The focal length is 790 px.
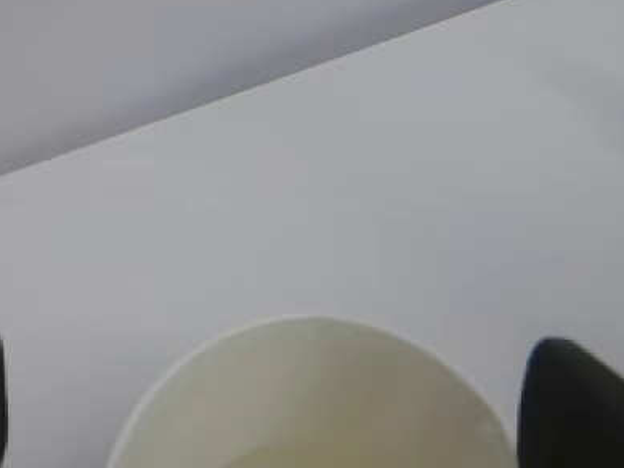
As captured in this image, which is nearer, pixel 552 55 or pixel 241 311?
pixel 241 311

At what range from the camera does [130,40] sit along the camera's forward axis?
356mm

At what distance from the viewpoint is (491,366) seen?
0.274 meters

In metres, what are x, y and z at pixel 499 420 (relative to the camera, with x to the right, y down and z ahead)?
(0.033, 0.033, 0.150)

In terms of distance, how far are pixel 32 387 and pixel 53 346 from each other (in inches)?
0.67

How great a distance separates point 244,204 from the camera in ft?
1.093

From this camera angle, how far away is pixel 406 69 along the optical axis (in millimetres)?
425

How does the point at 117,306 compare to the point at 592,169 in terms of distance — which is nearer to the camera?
the point at 117,306

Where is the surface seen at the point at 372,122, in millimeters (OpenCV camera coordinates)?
(30, -54, 384)

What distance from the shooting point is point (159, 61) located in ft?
1.227

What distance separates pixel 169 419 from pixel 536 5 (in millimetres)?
411

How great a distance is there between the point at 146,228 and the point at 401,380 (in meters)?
0.179

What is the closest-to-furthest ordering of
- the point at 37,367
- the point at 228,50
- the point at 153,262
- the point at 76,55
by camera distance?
the point at 37,367
the point at 153,262
the point at 76,55
the point at 228,50

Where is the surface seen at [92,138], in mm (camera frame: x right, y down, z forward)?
(-107, -46, 376)

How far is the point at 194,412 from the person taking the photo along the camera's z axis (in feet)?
0.546

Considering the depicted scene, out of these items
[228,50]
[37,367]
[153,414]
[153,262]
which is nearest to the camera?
[153,414]

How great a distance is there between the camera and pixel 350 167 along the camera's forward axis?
0.355 meters

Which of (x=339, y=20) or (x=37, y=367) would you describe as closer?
(x=37, y=367)

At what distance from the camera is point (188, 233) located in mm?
318

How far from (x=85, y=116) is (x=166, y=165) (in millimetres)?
50

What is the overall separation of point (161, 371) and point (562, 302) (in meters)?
0.145

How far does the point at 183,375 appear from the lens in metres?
0.159

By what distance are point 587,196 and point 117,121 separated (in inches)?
8.59
